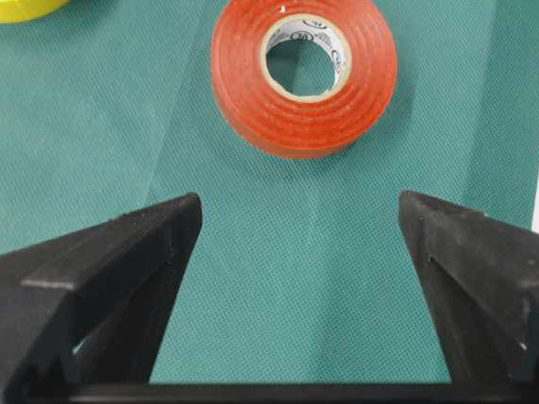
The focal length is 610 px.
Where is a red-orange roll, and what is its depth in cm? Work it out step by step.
Pixel: (288, 5)
Opposite edges: (211, 64), (396, 64)
Size in the image = 396 - 211 = 185 px
Real size ≈ 7.3 cm
Distance = focal length * real size / size in the image = 610 * 7.3 / 185 = 24.1 cm
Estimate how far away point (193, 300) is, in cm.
23.4
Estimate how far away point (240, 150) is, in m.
0.248
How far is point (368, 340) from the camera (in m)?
0.241
